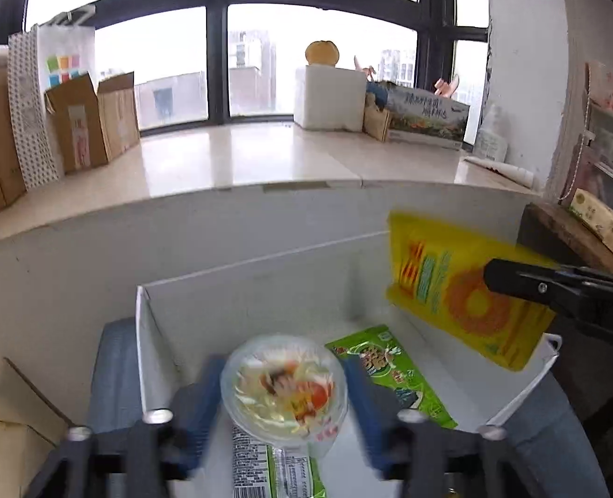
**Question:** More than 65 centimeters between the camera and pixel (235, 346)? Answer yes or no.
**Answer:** No

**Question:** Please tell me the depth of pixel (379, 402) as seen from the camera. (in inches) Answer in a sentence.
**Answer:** The distance from the camera to pixel (379, 402) is 3.2 inches.

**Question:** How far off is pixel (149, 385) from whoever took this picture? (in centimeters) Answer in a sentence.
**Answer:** From the lens, pixel (149, 385) is about 13.7 centimeters away.

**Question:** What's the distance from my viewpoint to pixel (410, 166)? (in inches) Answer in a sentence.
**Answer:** The depth of pixel (410, 166) is 19.3 inches.

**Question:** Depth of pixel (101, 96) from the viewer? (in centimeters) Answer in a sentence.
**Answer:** Pixel (101, 96) sits 41.4 centimeters from the camera.

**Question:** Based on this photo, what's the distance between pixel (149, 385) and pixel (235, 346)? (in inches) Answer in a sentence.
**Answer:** The Euclidean distance from pixel (149, 385) to pixel (235, 346) measures 5.4 inches.

